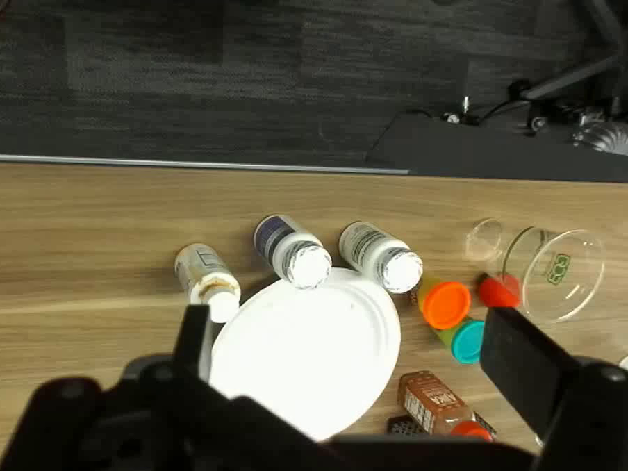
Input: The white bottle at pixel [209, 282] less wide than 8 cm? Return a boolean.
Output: True
